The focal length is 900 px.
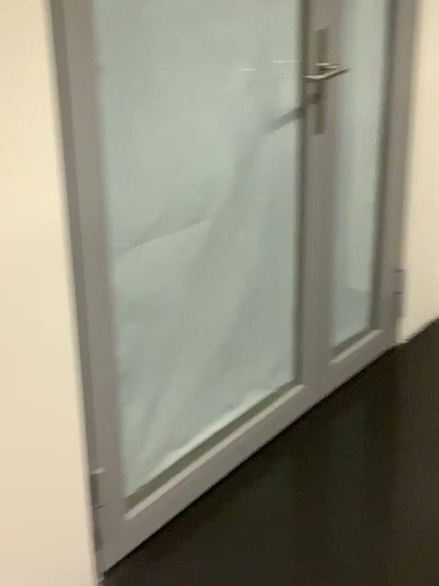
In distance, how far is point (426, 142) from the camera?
9.72ft

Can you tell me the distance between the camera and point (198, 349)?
235 centimetres

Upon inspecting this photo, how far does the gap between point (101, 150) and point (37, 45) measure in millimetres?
283

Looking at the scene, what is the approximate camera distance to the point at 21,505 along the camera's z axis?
1862mm

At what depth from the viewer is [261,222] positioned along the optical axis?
2398mm

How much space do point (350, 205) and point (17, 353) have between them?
140 cm

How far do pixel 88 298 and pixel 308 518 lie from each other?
34.1 inches

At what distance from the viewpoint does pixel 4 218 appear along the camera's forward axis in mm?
1626

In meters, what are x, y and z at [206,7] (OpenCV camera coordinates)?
(-0.03, -0.65, 2.02)

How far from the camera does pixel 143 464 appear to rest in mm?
2262

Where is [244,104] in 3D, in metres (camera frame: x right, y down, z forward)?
(0.06, -0.46, 2.19)

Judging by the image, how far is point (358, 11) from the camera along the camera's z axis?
98.9 inches

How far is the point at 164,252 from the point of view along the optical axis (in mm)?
2125

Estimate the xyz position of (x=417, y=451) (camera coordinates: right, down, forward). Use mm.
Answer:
(555, 440, 2582)

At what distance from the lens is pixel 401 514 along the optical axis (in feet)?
7.68
